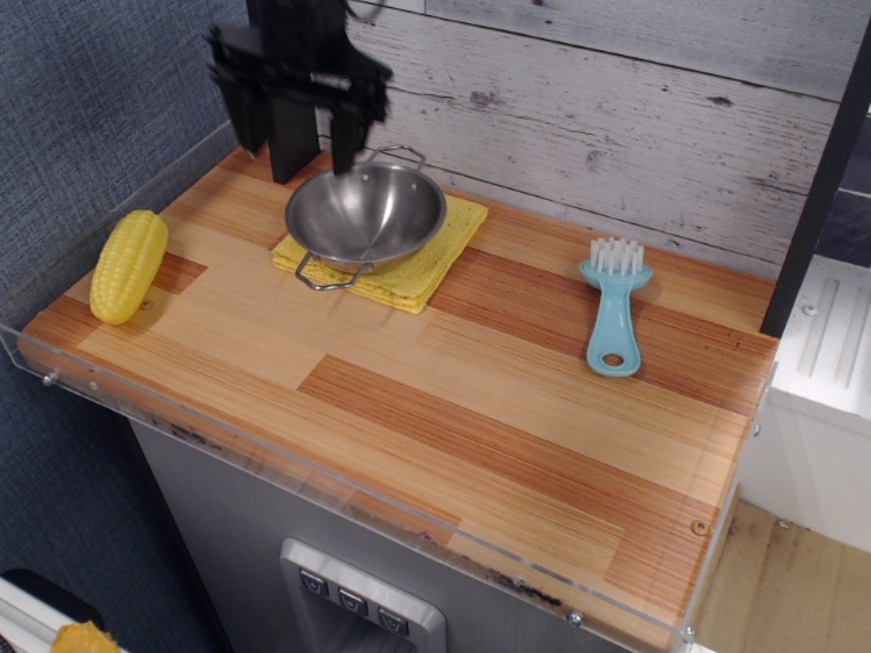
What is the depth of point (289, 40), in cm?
41.4
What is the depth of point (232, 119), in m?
0.46
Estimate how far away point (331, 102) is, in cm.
44.3
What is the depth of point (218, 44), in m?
0.43
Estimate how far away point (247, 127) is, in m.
0.46
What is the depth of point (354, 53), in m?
0.43
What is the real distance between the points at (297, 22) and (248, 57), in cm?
5.4
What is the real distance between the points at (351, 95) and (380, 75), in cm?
2.0
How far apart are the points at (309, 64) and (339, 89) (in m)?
0.03
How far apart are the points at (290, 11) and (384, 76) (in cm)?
5.6
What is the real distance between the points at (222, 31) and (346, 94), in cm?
7.5
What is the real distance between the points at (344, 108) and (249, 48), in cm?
5.9
